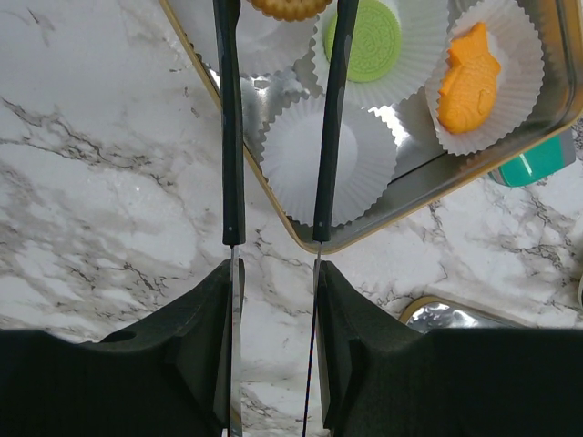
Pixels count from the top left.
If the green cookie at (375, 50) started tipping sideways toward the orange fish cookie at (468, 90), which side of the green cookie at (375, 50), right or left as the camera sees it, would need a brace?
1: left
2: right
2

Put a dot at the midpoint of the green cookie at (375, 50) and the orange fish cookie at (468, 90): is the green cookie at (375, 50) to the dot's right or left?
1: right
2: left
2

